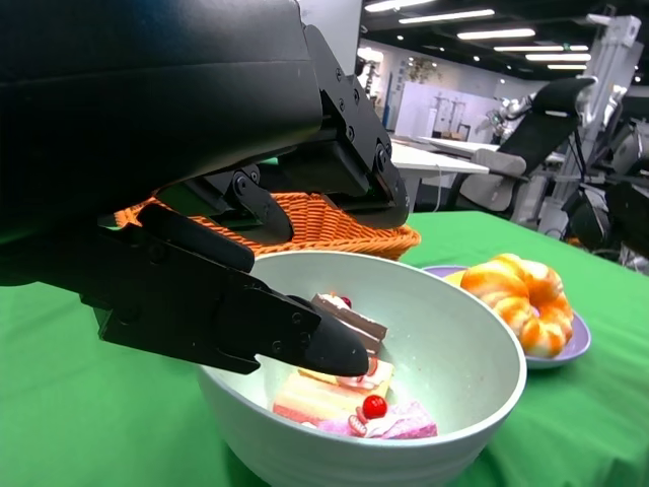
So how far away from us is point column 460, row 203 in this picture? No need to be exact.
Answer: Close to 188cm.
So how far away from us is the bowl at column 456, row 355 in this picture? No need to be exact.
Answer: Close to 28cm.
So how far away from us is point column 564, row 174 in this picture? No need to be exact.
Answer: Close to 233cm.
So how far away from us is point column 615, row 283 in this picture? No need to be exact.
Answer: Close to 60cm.
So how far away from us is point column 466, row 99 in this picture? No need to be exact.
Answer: Close to 546cm.
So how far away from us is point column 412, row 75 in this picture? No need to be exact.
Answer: Close to 531cm.
